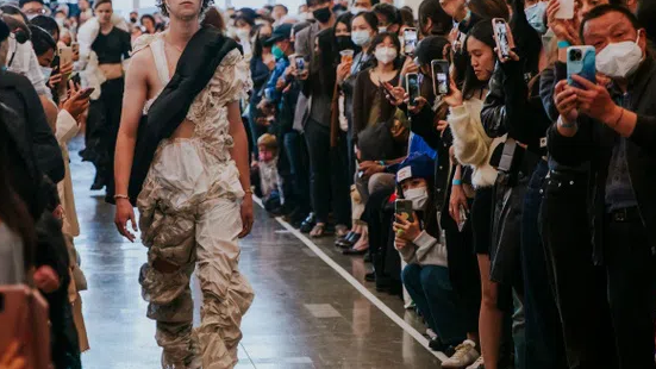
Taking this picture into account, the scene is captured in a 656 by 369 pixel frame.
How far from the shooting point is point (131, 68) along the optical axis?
5.88 metres

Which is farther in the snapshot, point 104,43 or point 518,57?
point 104,43

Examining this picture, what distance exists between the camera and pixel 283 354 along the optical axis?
7062 mm

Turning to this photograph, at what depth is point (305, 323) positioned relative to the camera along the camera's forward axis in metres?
7.89

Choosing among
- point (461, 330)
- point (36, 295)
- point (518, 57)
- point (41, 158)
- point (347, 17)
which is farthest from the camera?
point (347, 17)

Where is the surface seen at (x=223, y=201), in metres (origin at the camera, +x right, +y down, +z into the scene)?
(-0.44, 0.07, 5.80)

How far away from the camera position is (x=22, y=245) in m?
2.67

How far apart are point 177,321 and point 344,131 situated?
4.88 meters

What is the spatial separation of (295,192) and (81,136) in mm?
11291

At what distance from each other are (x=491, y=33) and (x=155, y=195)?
1.58 m

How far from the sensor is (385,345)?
287 inches

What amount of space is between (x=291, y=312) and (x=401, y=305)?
715 millimetres

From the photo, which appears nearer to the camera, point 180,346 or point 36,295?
point 36,295

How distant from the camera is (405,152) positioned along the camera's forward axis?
8594 millimetres

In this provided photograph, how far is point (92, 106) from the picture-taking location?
13.9 m

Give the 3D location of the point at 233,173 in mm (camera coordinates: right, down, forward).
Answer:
(-397, -48, 5853)

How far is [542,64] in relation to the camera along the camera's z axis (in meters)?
5.45

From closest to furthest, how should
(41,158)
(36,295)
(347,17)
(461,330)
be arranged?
(36,295), (41,158), (461,330), (347,17)

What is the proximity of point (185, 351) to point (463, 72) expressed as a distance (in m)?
1.80

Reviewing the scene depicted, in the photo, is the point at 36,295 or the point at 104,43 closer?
the point at 36,295

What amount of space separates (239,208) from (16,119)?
2.41 m

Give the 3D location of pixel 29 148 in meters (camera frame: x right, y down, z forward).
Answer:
(-0.77, -0.09, 3.54)

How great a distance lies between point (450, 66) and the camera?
648 cm
